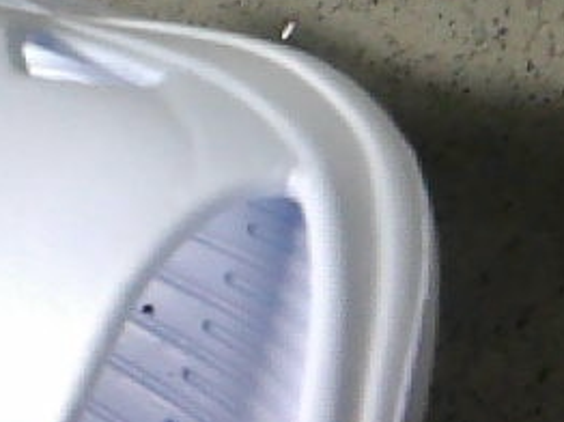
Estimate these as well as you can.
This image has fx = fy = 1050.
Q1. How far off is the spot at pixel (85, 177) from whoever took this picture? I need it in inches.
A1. Maybe 5.4 inches.

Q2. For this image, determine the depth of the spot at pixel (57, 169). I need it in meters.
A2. It's roughly 0.138 meters from the lens.

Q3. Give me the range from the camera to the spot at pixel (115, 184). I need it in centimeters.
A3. It's about 13.4 centimeters away.

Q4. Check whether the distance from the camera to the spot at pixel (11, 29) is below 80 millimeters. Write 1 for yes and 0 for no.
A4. 0

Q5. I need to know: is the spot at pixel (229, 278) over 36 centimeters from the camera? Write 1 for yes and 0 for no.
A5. 0

